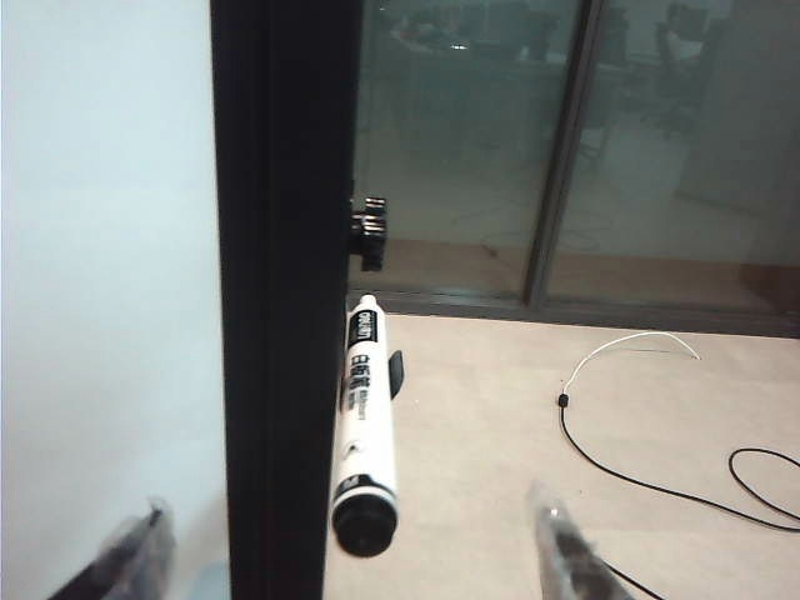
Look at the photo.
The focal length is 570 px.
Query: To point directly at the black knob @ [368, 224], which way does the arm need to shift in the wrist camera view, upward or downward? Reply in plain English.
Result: Up, in its own frame.
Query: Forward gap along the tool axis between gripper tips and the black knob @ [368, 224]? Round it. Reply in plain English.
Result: 8 centimetres.
